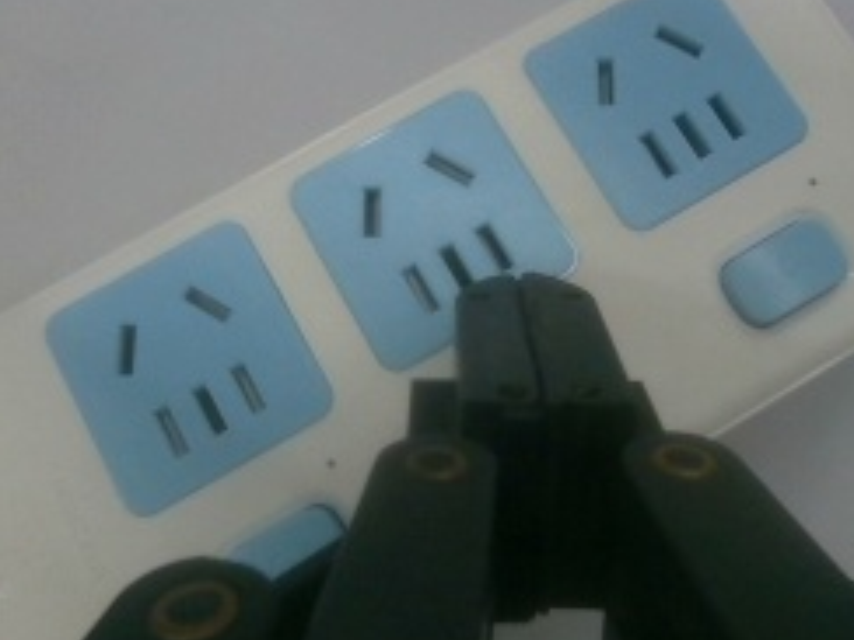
- the strip distance to camera: 4 inches.
- distance from camera to the blue switch: 4 inches.
